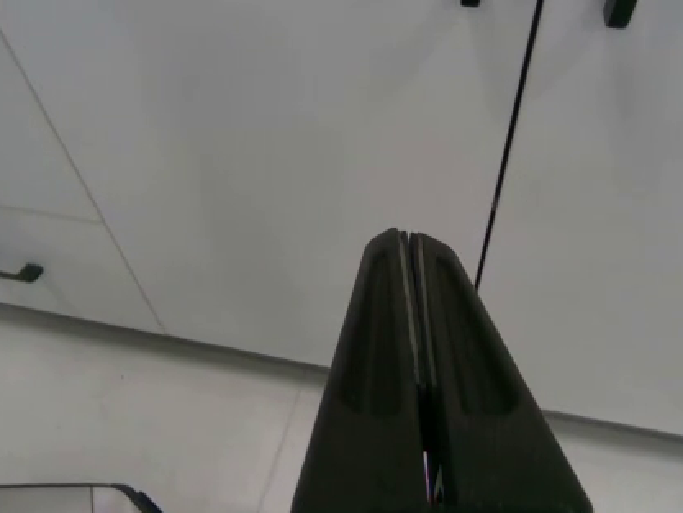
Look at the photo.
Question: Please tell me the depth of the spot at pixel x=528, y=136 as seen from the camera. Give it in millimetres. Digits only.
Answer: 391

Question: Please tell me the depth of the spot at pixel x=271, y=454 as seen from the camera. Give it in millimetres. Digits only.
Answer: 735

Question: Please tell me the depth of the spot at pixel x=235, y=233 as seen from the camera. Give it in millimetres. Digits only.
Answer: 548

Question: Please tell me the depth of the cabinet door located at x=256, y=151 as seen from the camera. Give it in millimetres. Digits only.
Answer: 461

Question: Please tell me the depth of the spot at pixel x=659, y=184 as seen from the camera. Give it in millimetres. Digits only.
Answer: 394

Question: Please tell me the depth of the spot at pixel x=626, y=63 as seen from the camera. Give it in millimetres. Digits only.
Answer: 334

